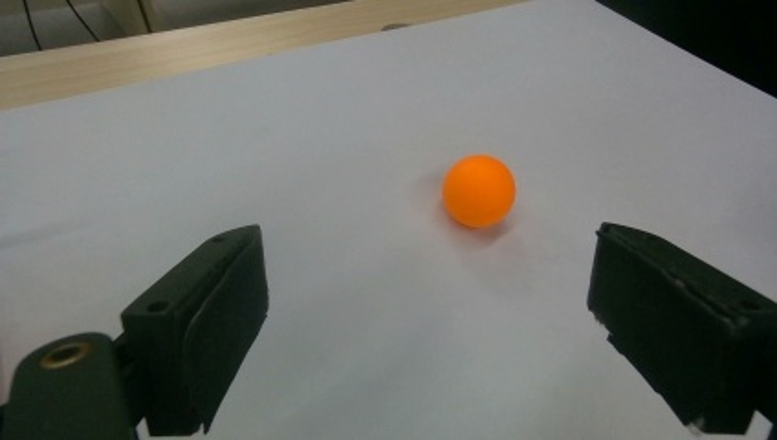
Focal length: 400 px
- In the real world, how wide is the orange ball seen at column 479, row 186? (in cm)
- Probably around 3.8cm.
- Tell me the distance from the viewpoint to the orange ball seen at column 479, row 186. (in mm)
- Around 203mm.
